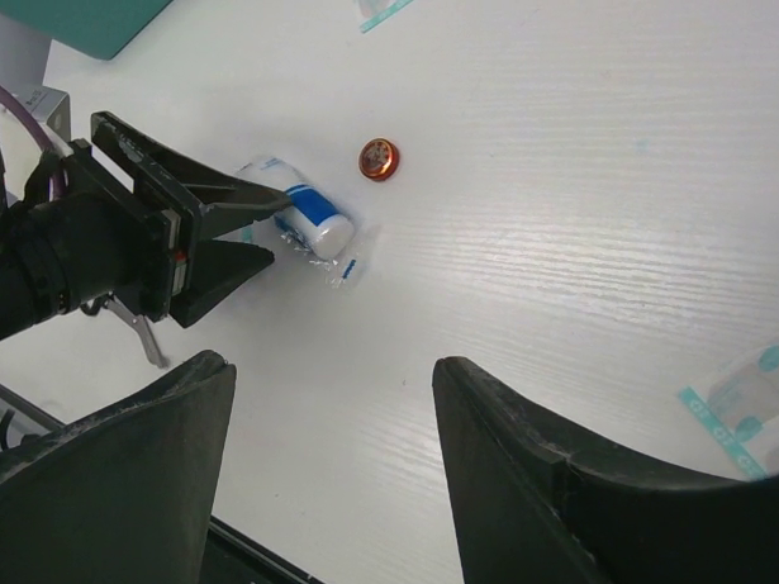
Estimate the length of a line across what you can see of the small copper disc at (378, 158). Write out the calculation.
Actual span ≈ 2.5 cm
Opposite edges: (369, 178), (388, 140)
Apparent span = √((388 − 369)² + (178 − 140)²) = 42 px
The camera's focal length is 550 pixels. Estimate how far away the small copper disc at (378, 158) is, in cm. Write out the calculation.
Depth = focal length × actual span / apparent span = 550 × 2.5 / 42 = 32.7 cm
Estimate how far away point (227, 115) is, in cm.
43.7
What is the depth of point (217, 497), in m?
0.399
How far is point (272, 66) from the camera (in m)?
0.413
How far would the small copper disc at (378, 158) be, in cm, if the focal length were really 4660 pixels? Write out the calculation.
Depth = focal length × actual span / apparent span = 4660 × 2.5 / 42 = 277.4 cm
